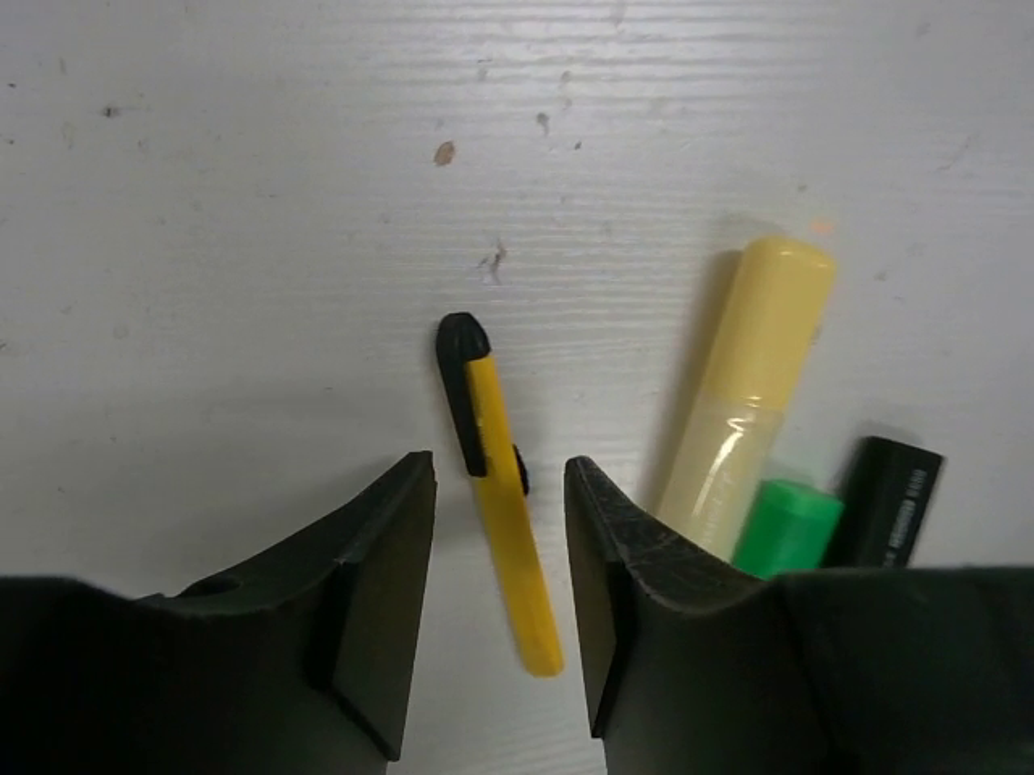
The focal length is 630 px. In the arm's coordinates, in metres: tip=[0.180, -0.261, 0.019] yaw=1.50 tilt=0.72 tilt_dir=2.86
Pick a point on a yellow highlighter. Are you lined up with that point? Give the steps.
Yellow highlighter: pixel (496, 472)
Where the gripper would land if lowered vertically: (492, 456)
Gap right in the picture ≈ 0.001 m
Gap up in the picture ≈ -0.004 m
Picture right, in the arm's axes = (cos(yaw), sin(yaw)) = (cos(1.50), sin(1.50)) = (0.071, 0.997)
Picture up, in the arm's axes = (-sin(yaw), cos(yaw)) = (-0.997, 0.071)
Move = gap right × picture right + gap up × picture up = 0.001 × (0.071, 0.997) + (-0.004) × (-0.997, 0.071) = (0.004, 0.001) m
New position = tip + move = (0.180, -0.261) + (0.004, 0.001) = (0.184, -0.260) m
Length of the move = √(0.004² + 0.001²) = 0.004 m
Lined up (within 0.02 m)? 0.004 < 0.02, so yes
